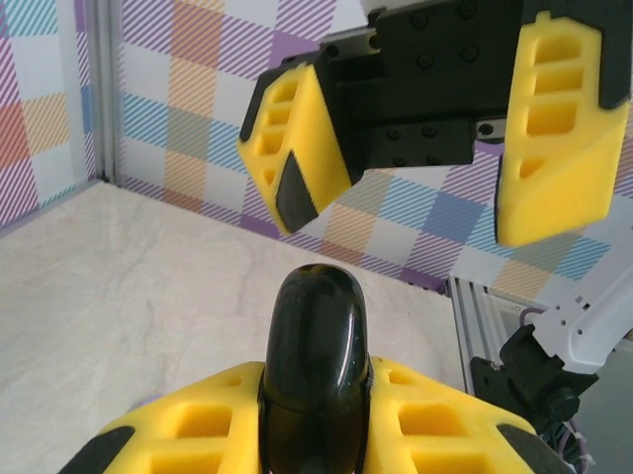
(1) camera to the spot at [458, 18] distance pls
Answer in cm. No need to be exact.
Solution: Looks like 13 cm.
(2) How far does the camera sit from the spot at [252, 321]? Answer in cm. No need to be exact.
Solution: Looks like 55 cm.
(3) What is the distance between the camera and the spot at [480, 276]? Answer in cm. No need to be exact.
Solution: It's roughly 77 cm from the lens.
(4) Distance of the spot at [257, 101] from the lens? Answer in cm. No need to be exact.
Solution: 15 cm from the camera.
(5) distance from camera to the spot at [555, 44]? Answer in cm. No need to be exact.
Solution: The depth is 11 cm.
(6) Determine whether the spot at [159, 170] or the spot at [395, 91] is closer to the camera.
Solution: the spot at [395, 91]
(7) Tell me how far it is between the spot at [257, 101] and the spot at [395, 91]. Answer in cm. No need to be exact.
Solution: That's roughly 6 cm.
